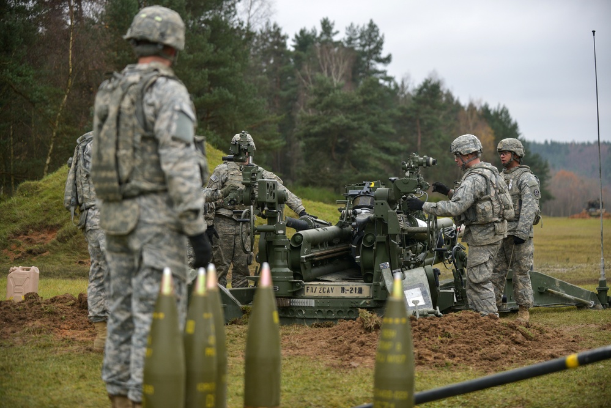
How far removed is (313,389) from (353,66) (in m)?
46.8

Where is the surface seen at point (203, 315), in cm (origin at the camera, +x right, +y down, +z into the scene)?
(-60, 66, 434)

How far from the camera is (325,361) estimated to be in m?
7.24

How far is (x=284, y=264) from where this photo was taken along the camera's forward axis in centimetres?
918

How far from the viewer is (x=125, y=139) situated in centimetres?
459

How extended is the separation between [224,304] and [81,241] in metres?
9.57

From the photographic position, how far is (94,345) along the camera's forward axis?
293 inches

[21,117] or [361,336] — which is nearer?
[361,336]

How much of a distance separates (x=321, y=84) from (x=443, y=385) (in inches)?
1314

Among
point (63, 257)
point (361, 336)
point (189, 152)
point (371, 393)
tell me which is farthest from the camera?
point (63, 257)

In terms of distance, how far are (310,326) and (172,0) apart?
18.8 meters

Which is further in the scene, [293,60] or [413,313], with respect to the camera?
[293,60]

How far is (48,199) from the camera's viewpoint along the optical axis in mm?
20000

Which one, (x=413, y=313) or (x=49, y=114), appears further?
(x=49, y=114)

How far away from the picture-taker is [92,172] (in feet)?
15.4

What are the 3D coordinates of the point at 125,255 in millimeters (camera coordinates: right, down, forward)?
(-1155, 333, 4680)

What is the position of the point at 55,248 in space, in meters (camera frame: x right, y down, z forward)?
(-5.99, 1.05, 17.50)

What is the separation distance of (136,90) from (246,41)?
30.7 m

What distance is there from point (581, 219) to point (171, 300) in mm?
50333

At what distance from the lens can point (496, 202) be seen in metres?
8.99

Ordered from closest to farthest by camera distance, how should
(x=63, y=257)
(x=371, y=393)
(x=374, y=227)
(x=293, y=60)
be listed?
(x=371, y=393), (x=374, y=227), (x=63, y=257), (x=293, y=60)

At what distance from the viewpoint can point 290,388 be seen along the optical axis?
6238 mm

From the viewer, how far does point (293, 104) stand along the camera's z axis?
50.4 meters
